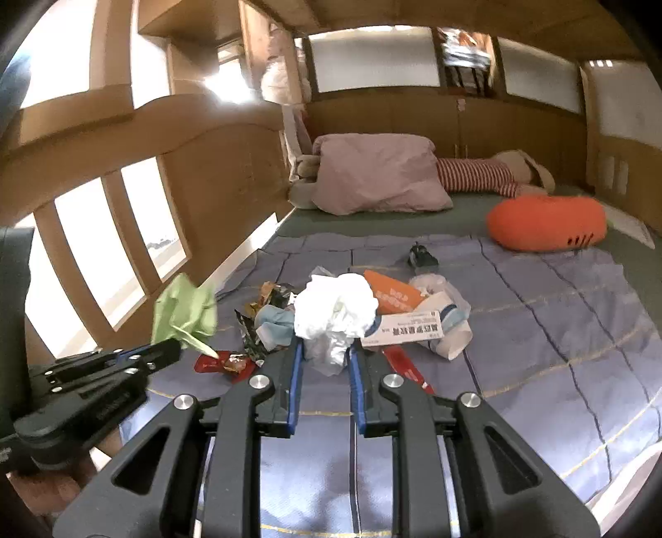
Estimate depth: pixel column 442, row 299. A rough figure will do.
34 cm
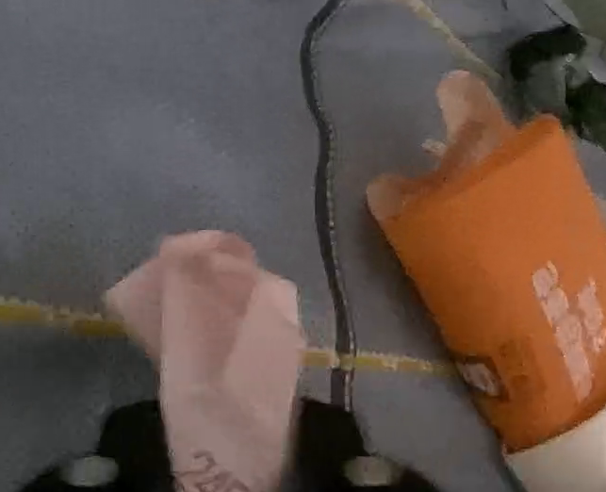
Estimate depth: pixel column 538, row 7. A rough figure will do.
36 cm
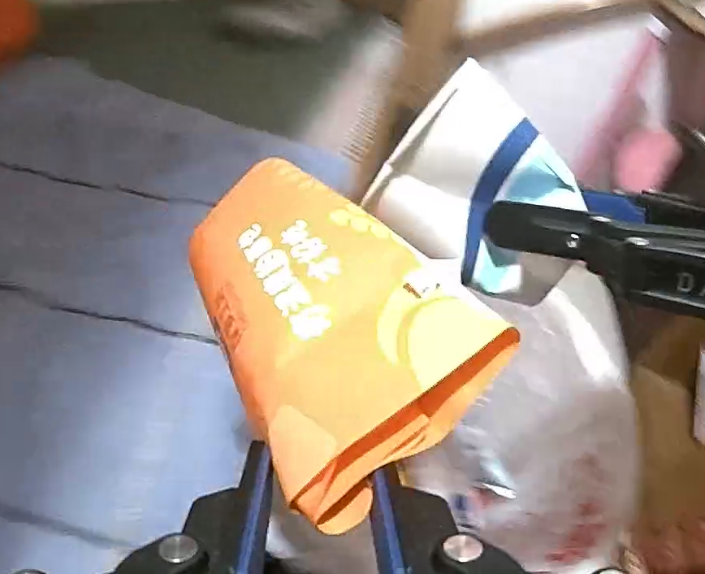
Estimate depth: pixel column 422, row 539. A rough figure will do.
8 cm
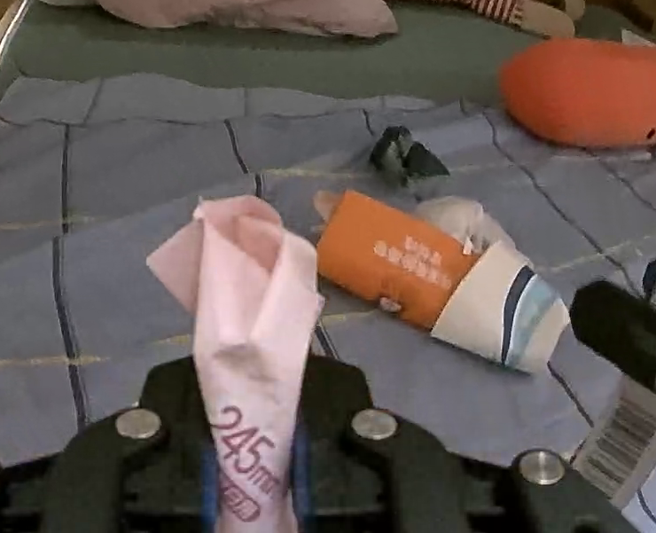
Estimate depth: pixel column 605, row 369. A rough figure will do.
39 cm
